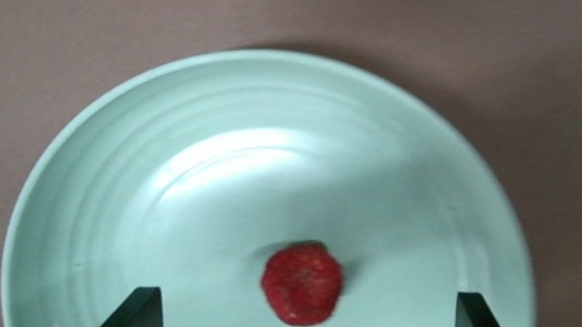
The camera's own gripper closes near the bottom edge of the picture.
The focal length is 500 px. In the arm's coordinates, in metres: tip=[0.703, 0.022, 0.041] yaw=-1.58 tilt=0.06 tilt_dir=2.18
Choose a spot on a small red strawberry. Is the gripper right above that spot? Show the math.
Small red strawberry: at (302, 281)
Going straight down, the gripper lands at: (315, 299)
Gap right in the picture ≈ -0.005 m
Gap up in the picture ≈ 0.007 m
Picture right, in the arm's axes = (cos(yaw), sin(yaw)) = (cos(-1.58), sin(-1.58)) = (-0.009, -1.000)
Picture up, in the arm's axes = (-sin(yaw), cos(yaw)) = (1.000, -0.009)
Move = gap right × picture right + gap up × picture up = -0.005 × (-0.009, -1.000) + 0.007 × (1.000, -0.009) = (0.007, 0.005) m
New position = tip + move = (0.703, 0.022) + (0.007, 0.005) = (0.710, 0.027) m
Length of the move = √(0.007² + 0.005²) = 0.009 m
Lined up (within 0.02 m)? 0.009 < 0.02, so yes
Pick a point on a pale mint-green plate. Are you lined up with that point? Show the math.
Pale mint-green plate: at (216, 159)
Going straight down, the gripper lands at: (315, 299)
Gap right in the picture ≈ -0.040 m
Gap up in the picture ≈ 0.048 m
Picture right, in the arm's axes = (cos(yaw), sin(yaw)) = (cos(-1.58), sin(-1.58)) = (-0.009, -1.000)
Picture up, in the arm's axes = (-sin(yaw), cos(yaw)) = (1.000, -0.009)
Move = gap right × picture right + gap up × picture up = -0.040 × (-0.009, -1.000) + 0.048 × (1.000, -0.009) = (0.048, 0.040) m
New position = tip + move = (0.703, 0.022) + (0.048, 0.040) = (0.751, 0.062) m
Length of the move = √(0.048² + 0.040²) = 0.062 m
Lined up (within 0.02 m)? 0.062 ≥ 0.02, so no
